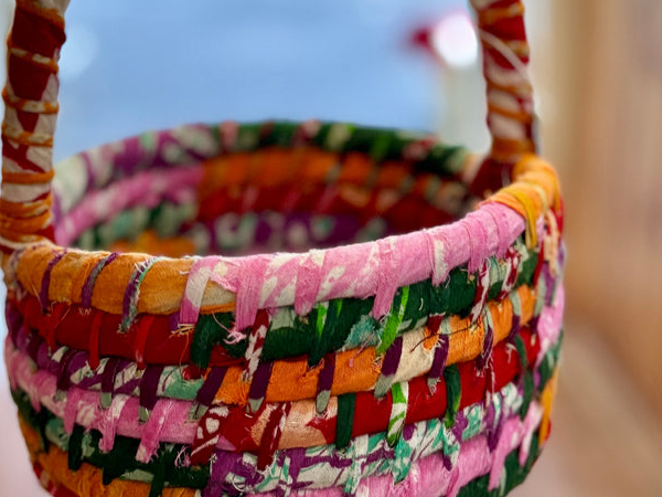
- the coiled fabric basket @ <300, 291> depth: 50.9 cm
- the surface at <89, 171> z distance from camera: 68.2 cm
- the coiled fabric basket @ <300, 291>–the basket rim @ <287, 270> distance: 0.8 cm
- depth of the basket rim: 50.9 cm
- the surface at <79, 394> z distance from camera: 53.7 cm
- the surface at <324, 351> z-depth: 51.6 cm
